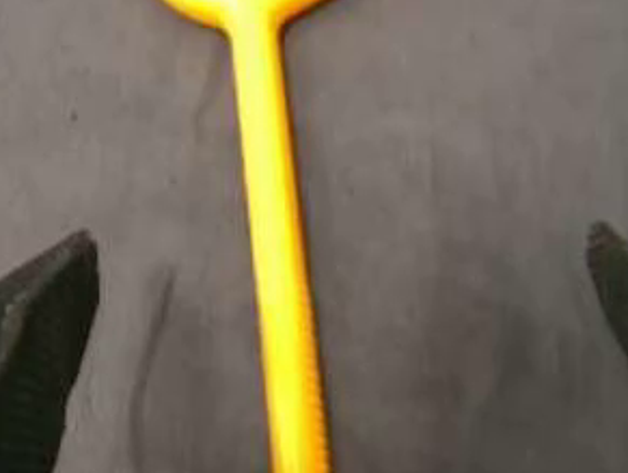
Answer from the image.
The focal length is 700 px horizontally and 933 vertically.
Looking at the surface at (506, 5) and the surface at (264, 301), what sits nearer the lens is the surface at (264, 301).
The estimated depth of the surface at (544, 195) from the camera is 17.5 cm.
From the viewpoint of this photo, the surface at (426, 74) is 18.2 cm away.
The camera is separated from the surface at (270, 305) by 15.4 cm.
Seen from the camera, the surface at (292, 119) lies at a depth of 17.5 cm.
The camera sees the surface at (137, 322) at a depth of 16.1 cm.
